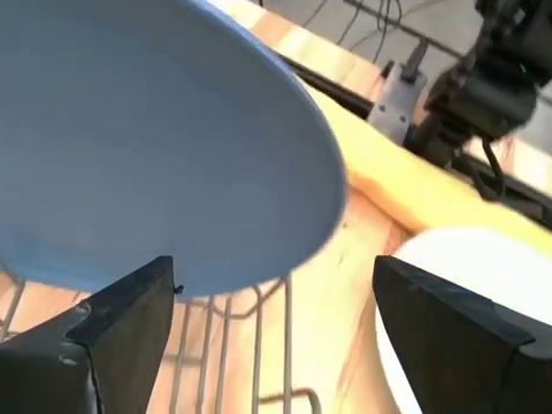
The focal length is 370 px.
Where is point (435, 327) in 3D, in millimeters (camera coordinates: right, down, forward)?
(34, 26, 83)

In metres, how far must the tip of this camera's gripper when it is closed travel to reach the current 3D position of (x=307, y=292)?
0.28

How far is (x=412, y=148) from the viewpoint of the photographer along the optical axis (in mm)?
475

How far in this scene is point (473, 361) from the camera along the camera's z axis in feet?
0.24

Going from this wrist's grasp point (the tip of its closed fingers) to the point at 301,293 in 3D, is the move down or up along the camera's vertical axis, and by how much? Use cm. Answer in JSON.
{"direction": "down", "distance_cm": 6.7}

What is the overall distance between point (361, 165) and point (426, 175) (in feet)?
0.25

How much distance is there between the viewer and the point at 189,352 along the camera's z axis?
0.32 metres

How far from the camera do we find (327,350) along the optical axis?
1.151ft

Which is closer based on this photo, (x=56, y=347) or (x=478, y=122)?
(x=56, y=347)

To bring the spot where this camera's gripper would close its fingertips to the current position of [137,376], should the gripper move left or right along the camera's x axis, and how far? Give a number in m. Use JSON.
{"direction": "left", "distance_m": 0.029}

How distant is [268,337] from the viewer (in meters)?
0.35

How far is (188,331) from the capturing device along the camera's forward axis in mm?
330

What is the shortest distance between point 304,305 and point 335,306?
3.2 cm

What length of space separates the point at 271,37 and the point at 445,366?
0.61 meters

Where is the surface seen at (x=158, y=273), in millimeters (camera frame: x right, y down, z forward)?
(-29, 16, 88)

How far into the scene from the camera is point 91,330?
6.0cm

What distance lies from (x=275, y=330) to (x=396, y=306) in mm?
270

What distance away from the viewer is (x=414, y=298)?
90 millimetres

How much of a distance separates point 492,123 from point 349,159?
0.14m

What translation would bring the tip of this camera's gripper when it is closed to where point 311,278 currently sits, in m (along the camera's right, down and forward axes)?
(0.034, 0.053, 0.274)

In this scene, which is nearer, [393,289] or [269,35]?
[393,289]

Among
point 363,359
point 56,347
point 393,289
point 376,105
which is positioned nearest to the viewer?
point 56,347

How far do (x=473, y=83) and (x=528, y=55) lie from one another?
0.05 meters

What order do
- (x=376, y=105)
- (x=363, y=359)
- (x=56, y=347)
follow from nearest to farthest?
(x=56, y=347), (x=363, y=359), (x=376, y=105)

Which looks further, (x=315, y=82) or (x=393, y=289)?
(x=315, y=82)

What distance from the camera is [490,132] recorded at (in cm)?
40.3

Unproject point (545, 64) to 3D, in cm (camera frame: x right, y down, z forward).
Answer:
(23.4, -12.4, 34.5)
